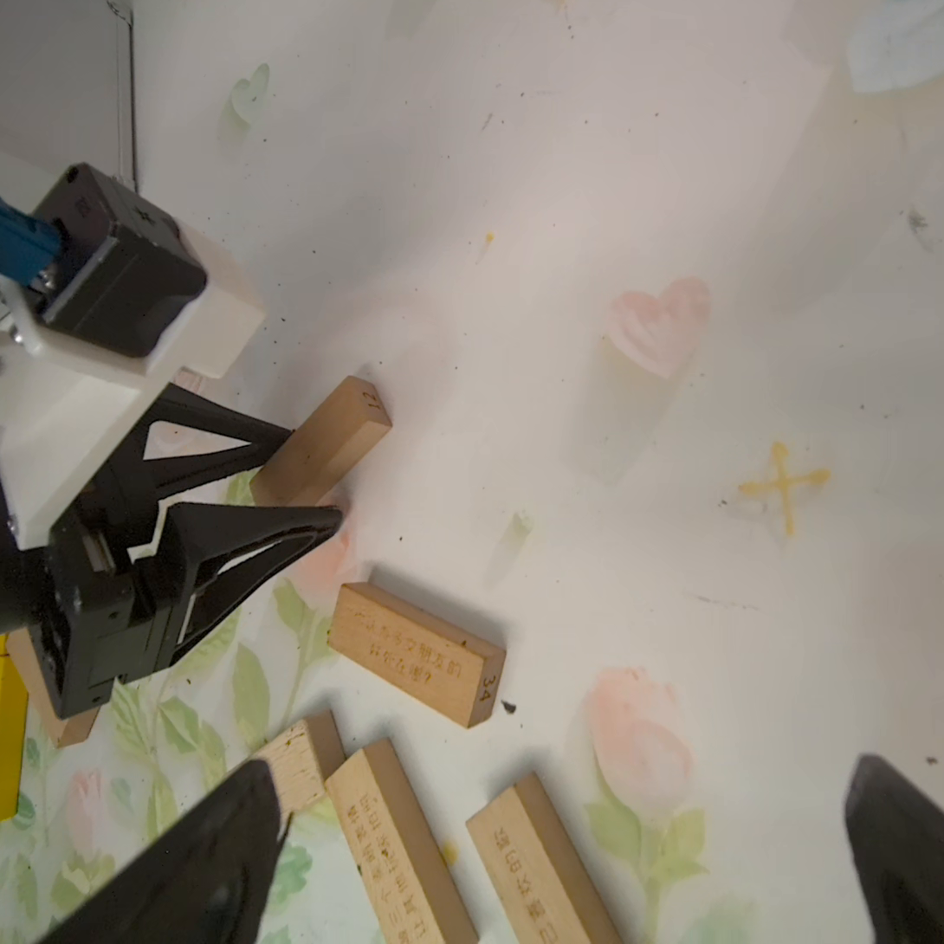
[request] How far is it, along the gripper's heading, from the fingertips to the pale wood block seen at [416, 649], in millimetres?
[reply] approximately 102 mm
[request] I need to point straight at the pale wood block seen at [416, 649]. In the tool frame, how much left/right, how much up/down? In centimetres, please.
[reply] left 5.6 cm; down 7.5 cm
